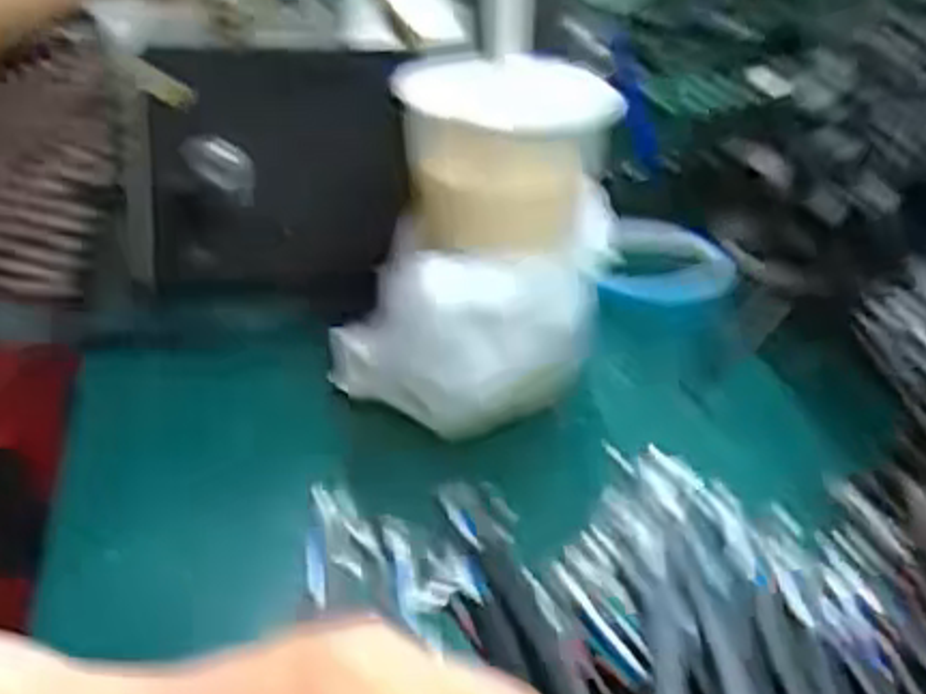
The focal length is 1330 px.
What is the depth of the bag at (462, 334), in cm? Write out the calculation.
Edges: (329, 340), (591, 340)
True span ≈ 10.7 cm
Span in the image = 591 - 329 = 262 px
Depth = focal length · true span / span in the image = 1330 · 10.7 / 262 = 54.3 cm
